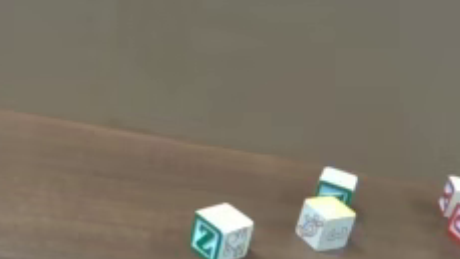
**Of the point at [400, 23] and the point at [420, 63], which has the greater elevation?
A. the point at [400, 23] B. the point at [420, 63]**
A.

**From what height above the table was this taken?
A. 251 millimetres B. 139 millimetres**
A.

